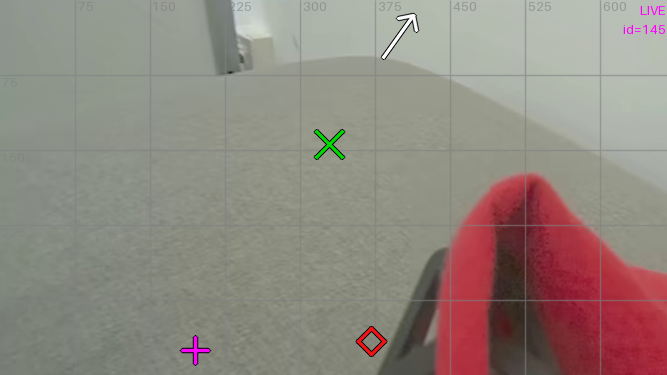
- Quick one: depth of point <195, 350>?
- 0.275 meters
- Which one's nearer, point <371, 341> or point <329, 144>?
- Point <371, 341>
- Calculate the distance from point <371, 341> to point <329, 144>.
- 0.199 meters
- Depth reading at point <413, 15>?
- 0.856 meters
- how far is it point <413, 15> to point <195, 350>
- 0.678 meters
